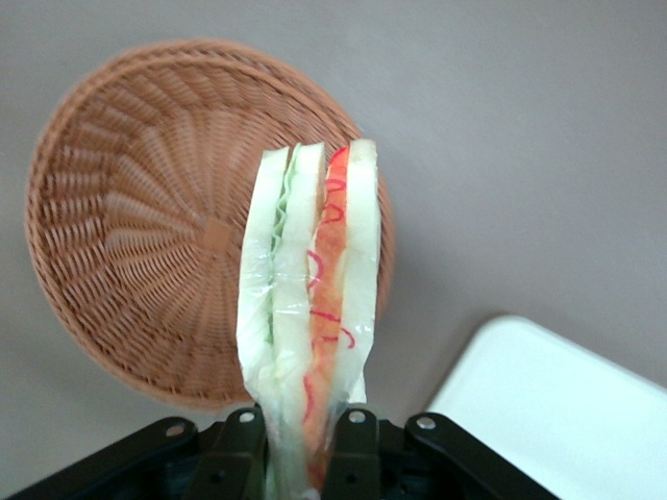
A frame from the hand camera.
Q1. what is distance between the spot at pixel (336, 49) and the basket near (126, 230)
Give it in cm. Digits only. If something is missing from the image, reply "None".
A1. 23.8

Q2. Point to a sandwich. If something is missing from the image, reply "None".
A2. (307, 314)

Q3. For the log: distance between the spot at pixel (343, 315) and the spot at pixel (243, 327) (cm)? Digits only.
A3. 3.5

